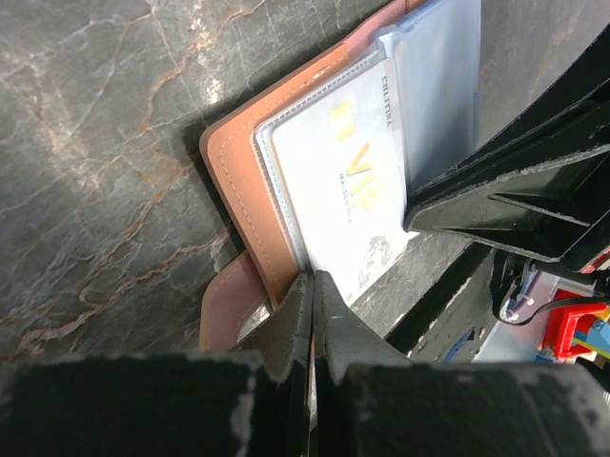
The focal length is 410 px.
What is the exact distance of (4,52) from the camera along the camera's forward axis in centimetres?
7.2

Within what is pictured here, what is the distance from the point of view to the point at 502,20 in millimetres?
225

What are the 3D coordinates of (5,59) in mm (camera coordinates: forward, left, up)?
(72, 52, 29)

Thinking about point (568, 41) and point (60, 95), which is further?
point (568, 41)

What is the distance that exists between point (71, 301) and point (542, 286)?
1.827 ft

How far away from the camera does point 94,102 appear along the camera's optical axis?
0.278 feet

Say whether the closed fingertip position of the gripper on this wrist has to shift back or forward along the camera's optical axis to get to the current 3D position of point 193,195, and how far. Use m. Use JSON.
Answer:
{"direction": "back", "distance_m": 0.041}

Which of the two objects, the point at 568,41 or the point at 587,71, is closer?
the point at 587,71

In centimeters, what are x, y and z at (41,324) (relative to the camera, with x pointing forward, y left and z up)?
(8.9, 5.6, -2.0)

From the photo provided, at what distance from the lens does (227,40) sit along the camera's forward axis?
103mm

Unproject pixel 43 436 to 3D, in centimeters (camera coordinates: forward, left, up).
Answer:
(3.0, 1.9, -1.5)

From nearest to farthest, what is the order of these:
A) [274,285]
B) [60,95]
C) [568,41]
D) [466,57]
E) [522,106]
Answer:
[60,95], [274,285], [466,57], [522,106], [568,41]

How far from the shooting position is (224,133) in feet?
0.34

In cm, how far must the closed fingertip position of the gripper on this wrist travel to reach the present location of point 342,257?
1.5

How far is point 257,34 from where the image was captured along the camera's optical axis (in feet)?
0.36

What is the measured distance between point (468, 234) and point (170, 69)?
139 mm

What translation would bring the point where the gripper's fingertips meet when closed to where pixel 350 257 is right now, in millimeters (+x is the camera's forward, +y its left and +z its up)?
(10, -15, 8)

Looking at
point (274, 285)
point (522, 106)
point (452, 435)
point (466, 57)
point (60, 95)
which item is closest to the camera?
point (452, 435)

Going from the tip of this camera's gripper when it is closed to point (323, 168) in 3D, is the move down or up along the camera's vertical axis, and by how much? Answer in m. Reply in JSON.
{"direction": "up", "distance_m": 0.038}

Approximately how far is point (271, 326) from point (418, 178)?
112 mm

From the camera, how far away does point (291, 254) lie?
135mm

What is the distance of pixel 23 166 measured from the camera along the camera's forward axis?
0.258ft

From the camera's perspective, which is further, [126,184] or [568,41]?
[568,41]

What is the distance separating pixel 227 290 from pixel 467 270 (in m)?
0.24

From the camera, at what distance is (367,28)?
133 millimetres

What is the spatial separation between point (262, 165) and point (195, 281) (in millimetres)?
38

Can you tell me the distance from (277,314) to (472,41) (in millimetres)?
157
